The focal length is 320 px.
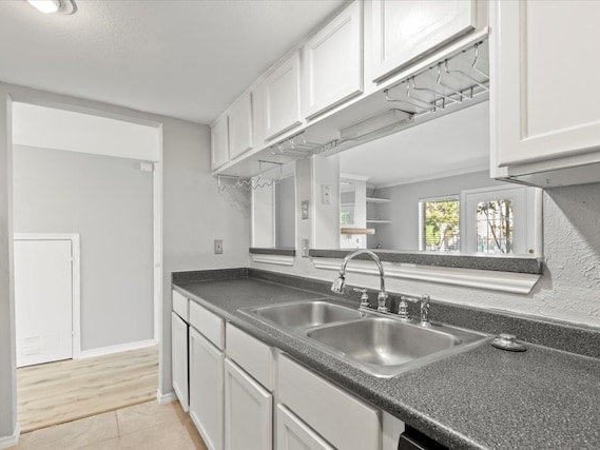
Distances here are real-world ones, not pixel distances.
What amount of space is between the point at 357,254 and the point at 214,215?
1503 millimetres

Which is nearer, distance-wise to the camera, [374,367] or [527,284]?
[374,367]

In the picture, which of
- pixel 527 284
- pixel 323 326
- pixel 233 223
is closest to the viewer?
pixel 527 284

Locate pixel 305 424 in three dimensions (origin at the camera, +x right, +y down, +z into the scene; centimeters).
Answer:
(1, 60, 98)

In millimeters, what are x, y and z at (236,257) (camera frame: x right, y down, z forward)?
(-540, 278, 2745)

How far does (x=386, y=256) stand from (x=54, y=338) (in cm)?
331

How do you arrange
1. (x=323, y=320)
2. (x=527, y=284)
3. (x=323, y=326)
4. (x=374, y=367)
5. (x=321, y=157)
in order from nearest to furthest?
(x=374, y=367) < (x=527, y=284) < (x=323, y=326) < (x=323, y=320) < (x=321, y=157)

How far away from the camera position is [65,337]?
3.11 metres

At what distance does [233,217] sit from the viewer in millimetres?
2747

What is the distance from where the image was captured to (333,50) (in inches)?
52.6

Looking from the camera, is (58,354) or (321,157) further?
(58,354)

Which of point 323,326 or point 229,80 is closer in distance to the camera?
point 323,326

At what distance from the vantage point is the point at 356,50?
1220 millimetres

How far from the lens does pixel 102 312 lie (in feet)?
10.8

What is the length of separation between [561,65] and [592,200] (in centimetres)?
46

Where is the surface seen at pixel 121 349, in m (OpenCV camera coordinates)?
(-1.87, 1.31, 3.35)

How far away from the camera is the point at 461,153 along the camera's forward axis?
3.84 m

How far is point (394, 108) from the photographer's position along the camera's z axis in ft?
4.39

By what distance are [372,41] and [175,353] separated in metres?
2.26

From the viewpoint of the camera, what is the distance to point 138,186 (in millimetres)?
3517

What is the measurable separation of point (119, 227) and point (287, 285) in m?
2.21

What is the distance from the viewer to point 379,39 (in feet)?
3.69

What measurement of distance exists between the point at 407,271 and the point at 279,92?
110cm
